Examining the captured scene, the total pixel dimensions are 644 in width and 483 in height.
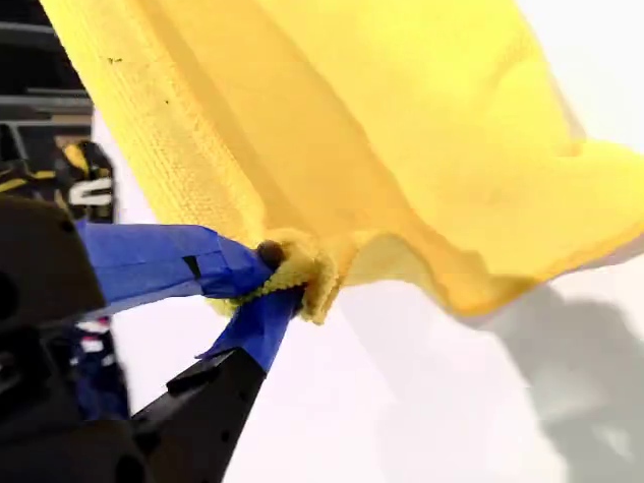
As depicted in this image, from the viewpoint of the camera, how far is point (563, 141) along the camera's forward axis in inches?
6.84

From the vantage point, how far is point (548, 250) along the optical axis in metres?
0.178

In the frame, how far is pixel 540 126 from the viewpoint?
178 millimetres

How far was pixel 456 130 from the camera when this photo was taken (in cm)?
20.2

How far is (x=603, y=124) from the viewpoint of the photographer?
16.4 centimetres

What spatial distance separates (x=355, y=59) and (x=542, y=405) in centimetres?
17.9

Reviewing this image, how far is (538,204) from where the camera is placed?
0.181 meters

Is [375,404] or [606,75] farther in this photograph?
[375,404]

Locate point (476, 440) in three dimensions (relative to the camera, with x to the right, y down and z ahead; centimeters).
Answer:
(7.0, 9.0, 20.9)

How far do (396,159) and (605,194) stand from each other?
3.58 inches

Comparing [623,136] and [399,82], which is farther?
[399,82]

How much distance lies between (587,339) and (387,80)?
0.467 feet

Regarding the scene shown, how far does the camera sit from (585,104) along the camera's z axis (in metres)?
0.168

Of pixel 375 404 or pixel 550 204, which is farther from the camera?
pixel 375 404

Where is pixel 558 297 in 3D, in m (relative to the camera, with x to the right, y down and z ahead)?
(0.091, 0.022, 0.178)

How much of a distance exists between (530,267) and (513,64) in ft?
0.267

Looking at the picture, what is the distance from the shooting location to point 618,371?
0.527 ft

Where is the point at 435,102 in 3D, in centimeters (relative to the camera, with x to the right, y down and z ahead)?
(5.1, -6.3, 20.7)

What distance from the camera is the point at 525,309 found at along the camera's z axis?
0.618ft

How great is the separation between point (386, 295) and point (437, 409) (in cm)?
6.1

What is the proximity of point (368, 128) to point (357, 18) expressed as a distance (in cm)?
5.4
